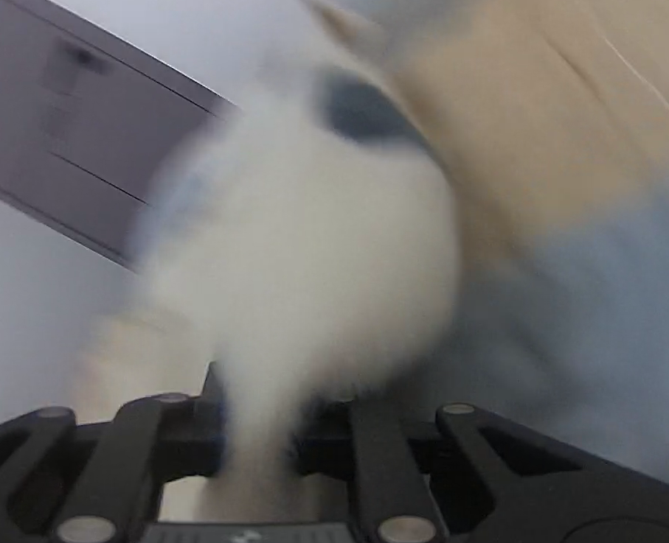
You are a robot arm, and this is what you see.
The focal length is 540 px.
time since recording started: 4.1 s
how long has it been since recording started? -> 4.1 seconds
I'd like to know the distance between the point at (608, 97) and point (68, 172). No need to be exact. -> About 1692 millimetres, straight-line.
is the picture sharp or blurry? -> pretty blurry, looks like motion blur
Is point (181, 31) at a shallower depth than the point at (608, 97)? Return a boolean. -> false
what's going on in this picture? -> a tilted, blurry view of a big whitish object with a dark patch above black gripper parts, with tan and blue-grey areas on the right and a grey door-like panel at the upper left.
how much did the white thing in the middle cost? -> can't tell that from a photo
